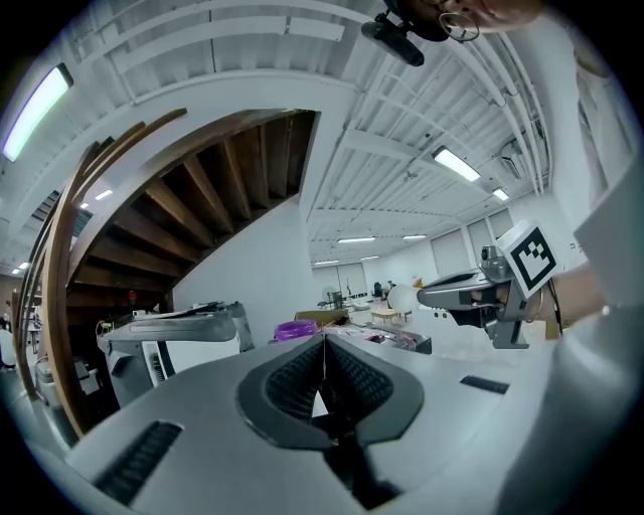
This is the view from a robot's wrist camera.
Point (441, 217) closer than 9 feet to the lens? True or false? false
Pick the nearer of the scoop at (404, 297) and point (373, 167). the scoop at (404, 297)
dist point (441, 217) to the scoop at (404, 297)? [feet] 16.6 feet
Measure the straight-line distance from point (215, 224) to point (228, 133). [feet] 3.4 feet
